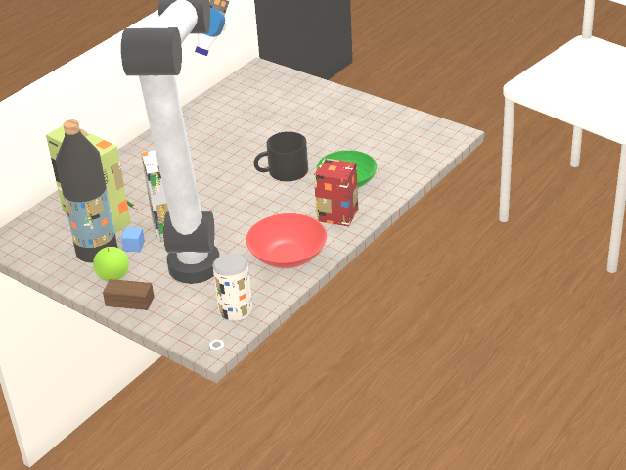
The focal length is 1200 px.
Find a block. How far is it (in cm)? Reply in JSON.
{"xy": [128, 294], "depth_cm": 234.6}
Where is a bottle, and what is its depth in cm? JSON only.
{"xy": [84, 194], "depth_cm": 238.9}
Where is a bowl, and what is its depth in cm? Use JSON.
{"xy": [286, 240], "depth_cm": 250.9}
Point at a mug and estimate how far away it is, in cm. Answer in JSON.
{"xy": [285, 157], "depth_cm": 264.9}
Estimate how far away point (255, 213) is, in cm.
259.8
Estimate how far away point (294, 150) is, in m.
2.737
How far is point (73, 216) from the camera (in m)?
2.428
